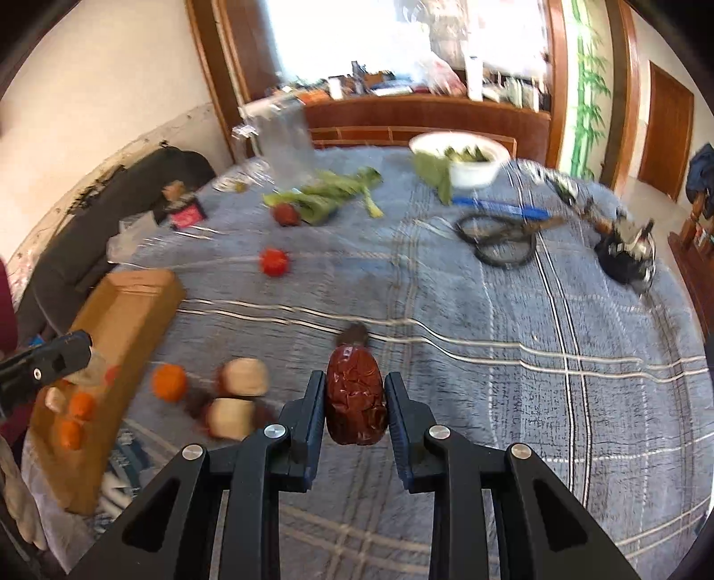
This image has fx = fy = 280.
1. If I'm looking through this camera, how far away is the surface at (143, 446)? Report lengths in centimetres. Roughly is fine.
16 cm
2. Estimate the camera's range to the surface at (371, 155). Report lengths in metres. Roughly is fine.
0.45 m
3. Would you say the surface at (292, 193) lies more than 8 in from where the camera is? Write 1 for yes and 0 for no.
1
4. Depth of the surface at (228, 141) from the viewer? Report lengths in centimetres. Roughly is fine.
115 cm
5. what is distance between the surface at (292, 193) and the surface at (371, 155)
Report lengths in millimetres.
190 mm
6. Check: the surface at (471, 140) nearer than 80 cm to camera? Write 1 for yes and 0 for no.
1
